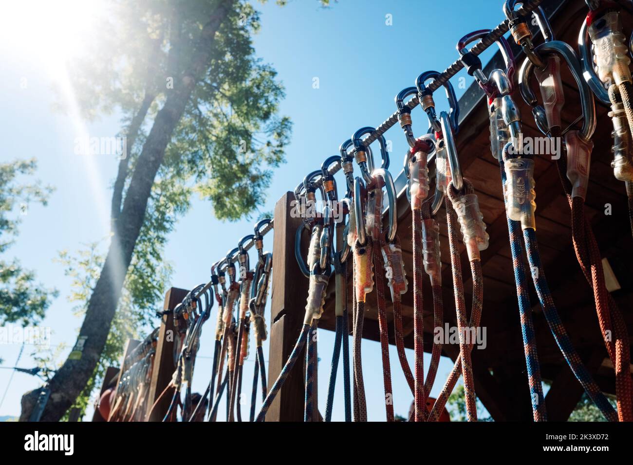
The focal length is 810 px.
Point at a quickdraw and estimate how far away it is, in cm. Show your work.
Position in the image: (523, 197)
Endpoints: (485, 29), (542, 419)
Apparent size = √((542 − 485)² + (419 − 29)²) = 394 px
True size ≈ 43.0 cm
Depth = focal length × true size / apparent size = 810 × 43.0 / 394 = 88.4 cm
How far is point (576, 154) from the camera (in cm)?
83.8
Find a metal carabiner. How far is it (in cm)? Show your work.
Position in the image: (576, 76)
Endpoints: (536, 48), (588, 139)
Apparent size = √((588 − 536)² + (139 − 48)²) = 105 px
True size ≈ 11.5 cm
Depth = focal length × true size / apparent size = 810 × 11.5 / 105 = 88.7 cm
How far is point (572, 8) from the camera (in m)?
1.063
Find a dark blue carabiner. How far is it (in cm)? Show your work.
Position in the image: (431, 104)
Endpoints: (421, 74), (456, 133)
Apparent size = √((456 − 421)² + (133 − 74)²) = 69 px
True size ≈ 9.2 cm
Depth = focal length × true size / apparent size = 810 × 9.2 / 69 = 108.0 cm
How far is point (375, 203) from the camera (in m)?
1.125
